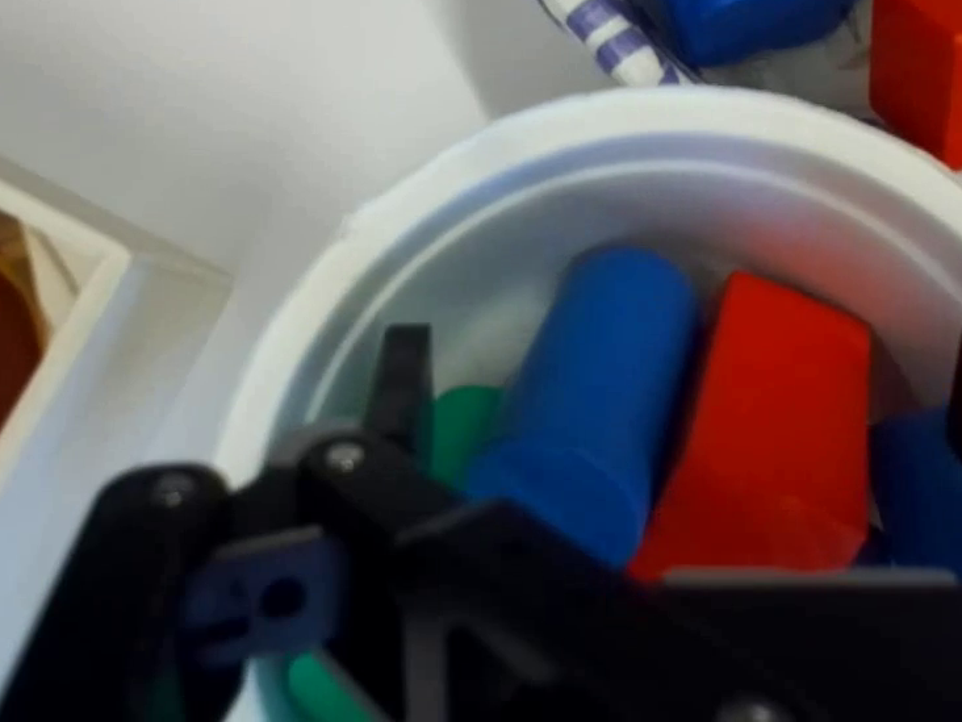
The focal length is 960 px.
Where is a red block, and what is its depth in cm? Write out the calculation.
Location: (777, 407)
Edges: (682, 421), (867, 484)
Apparent span = √((867 - 682)² + (484 - 421)²) = 195 px
True span ≈ 3.0 cm
Depth = focal length · true span / apparent span = 960 · 3.0 / 195 = 14.8 cm
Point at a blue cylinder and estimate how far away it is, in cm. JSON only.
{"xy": [599, 368], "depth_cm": 15.7}
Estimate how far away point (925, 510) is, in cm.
15.7
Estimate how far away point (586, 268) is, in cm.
17.8
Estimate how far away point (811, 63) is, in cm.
22.1
